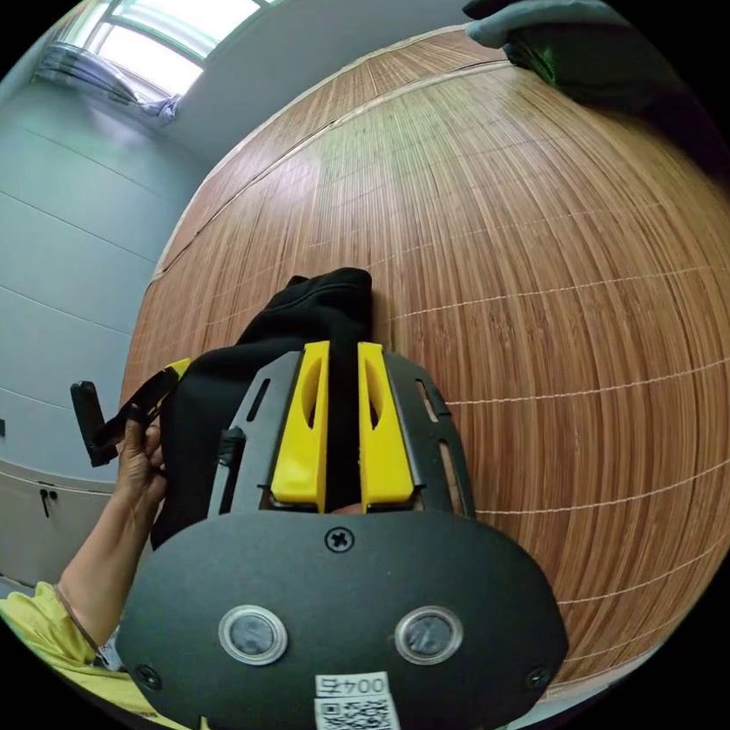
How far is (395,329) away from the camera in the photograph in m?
0.18

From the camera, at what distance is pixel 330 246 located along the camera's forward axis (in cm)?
23.8

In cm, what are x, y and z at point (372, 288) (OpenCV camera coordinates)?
(0.7, -6.4, 19.8)

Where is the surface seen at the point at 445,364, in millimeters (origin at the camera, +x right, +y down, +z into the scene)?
(53, 0, 154)

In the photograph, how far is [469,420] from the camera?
5.43 inches

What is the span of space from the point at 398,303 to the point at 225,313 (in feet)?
0.91

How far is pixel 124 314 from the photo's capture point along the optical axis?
102.6 cm

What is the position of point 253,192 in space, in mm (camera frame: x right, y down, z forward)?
(-240, -380, 418)

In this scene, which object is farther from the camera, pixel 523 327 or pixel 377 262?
pixel 377 262

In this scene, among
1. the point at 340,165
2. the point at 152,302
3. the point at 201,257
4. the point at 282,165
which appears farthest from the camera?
the point at 152,302

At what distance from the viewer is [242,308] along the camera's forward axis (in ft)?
0.98

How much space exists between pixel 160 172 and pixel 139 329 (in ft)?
5.18

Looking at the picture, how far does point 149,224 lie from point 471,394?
2.11 meters

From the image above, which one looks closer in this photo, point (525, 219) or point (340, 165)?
point (525, 219)

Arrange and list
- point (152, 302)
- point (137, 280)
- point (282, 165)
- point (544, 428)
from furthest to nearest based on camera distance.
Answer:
1. point (137, 280)
2. point (152, 302)
3. point (282, 165)
4. point (544, 428)

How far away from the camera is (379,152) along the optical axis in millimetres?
242

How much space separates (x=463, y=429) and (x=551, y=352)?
0.231 ft

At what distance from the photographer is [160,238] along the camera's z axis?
120.0 cm

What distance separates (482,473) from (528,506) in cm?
3.5

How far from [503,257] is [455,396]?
104 mm

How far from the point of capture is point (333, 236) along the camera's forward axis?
0.24 m

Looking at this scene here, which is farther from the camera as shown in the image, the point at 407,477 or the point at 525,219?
the point at 525,219

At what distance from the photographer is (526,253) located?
0.14 meters
